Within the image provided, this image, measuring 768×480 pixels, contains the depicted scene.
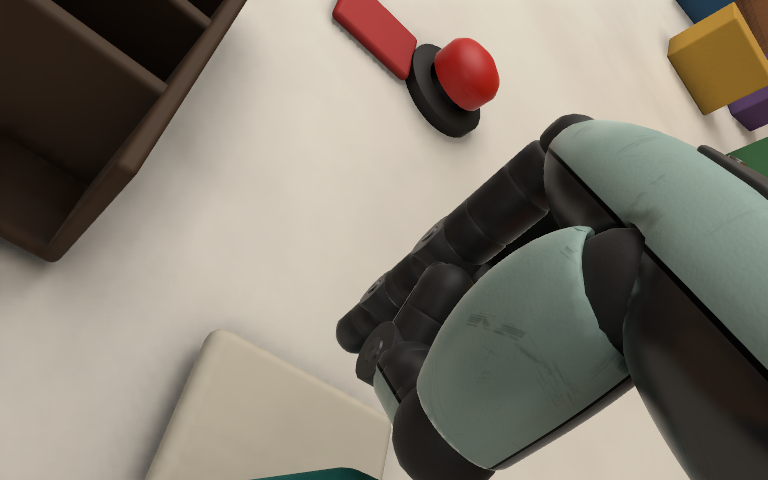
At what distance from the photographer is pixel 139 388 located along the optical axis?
8.52 inches

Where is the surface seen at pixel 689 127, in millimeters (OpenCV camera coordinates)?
(523, -193, 973)

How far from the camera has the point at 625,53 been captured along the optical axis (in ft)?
2.83

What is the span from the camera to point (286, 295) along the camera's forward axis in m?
0.28

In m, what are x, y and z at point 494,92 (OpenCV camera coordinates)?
(0.081, -0.109, 0.419)

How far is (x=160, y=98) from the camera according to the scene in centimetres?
17.1

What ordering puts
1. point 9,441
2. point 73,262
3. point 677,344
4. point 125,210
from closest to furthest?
1. point 677,344
2. point 9,441
3. point 73,262
4. point 125,210

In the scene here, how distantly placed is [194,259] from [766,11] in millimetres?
2555

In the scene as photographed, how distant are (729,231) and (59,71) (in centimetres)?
18.4

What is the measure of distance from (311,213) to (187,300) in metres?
0.09

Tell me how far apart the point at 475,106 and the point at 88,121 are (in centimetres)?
29.2

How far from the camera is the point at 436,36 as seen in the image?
475mm

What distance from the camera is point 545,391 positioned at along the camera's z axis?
0.08 metres

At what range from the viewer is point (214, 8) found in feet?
0.76

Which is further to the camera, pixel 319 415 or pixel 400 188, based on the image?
pixel 400 188

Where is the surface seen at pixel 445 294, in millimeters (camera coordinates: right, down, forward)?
(13, 11, 119)

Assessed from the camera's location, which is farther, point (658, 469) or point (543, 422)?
point (658, 469)

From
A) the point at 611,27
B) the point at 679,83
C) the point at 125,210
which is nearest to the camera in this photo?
the point at 125,210

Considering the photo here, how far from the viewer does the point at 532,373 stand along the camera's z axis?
77mm

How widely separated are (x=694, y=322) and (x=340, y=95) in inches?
12.70

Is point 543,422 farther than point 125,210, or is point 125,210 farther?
point 125,210

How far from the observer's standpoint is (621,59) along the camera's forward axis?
835 mm

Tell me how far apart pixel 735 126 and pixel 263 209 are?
1.32 metres
